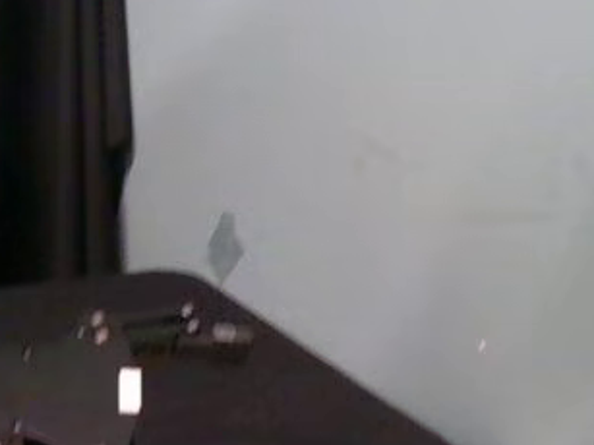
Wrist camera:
i need the depth for the spot at pixel (223, 192)
(Unit: meters)

0.791 metres.

Work out how far the spot at pixel (480, 26) is from the camera's viewpoint. (Unit: meters)

0.502 metres.

Depth of the spot at pixel (447, 20) from the viewer (meters)?

0.524 metres.

need distance the spot at pixel (447, 20) to the spot at pixel (120, 213)
(Unit: meters)

0.597 metres.

please estimate depth for the spot at pixel (244, 66)
(Unit: meters)

0.734 metres.

Along the viewing direction, how far away is the spot at pixel (355, 293) (meters)?

0.628 metres.

What's the range from the camera to the spot at pixel (120, 213) (meters)?

1.003 metres.

Compute the depth of the spot at pixel (18, 266) in camera coordinates. (Unit: meters)

1.011 metres.

